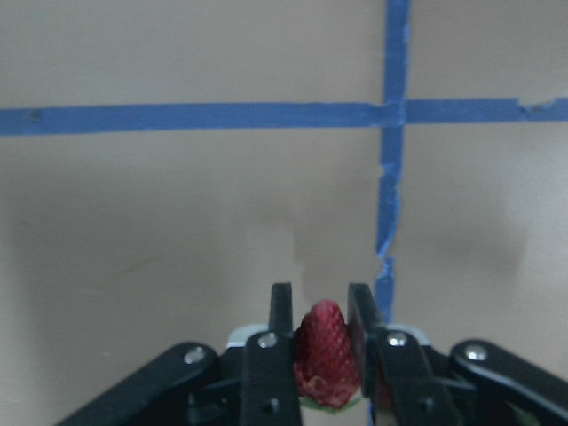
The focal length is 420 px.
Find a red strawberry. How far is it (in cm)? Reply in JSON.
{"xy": [324, 359], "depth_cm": 13.3}
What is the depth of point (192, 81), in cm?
15.6
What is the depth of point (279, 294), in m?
0.149
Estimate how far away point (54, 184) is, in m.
0.162
